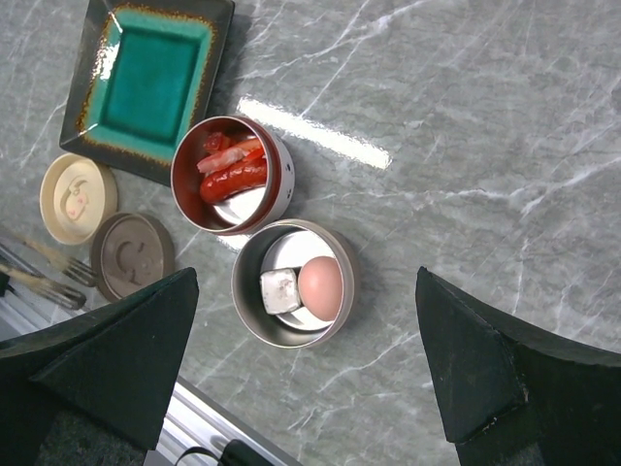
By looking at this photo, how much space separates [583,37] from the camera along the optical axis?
0.305 metres

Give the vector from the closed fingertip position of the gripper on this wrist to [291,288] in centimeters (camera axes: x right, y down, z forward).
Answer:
(-1.9, 3.6, 20.8)

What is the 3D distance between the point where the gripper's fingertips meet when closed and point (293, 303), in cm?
21.4

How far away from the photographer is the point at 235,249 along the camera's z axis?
1.366 feet

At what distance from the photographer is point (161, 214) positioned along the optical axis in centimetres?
45.2

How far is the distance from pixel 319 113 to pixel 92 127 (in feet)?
0.974

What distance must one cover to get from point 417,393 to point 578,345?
30.2cm

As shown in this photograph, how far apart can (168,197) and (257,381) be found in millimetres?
233

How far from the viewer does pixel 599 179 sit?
0.988ft

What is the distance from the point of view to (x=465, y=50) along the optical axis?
0.336 metres

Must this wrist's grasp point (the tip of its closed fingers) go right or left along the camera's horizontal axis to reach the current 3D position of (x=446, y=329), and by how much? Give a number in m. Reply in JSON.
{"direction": "right", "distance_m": 0.043}

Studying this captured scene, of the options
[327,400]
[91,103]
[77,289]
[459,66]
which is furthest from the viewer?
[77,289]

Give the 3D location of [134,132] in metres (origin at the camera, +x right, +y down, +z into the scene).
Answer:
(-0.219, -0.118, 0.454)

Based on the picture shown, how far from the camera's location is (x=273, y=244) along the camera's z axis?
381mm

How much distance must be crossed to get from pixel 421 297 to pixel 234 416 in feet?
1.162

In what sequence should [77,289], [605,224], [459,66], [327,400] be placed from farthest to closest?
1. [77,289]
2. [327,400]
3. [459,66]
4. [605,224]

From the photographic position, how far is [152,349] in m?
0.110

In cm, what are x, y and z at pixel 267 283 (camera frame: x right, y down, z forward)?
(-4.8, 5.1, 36.5)

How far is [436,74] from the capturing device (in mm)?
345

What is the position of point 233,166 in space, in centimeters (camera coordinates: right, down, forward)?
(-8.3, -6.3, 37.5)

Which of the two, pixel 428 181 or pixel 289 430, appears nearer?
pixel 428 181

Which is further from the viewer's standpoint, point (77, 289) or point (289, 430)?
point (77, 289)

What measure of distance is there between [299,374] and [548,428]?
351mm

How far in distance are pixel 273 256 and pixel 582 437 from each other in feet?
1.104

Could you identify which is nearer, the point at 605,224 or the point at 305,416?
the point at 605,224

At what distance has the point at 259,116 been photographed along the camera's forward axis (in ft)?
1.335

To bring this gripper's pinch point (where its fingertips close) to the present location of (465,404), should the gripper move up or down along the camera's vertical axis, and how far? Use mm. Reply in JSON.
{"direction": "down", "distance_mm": 26}
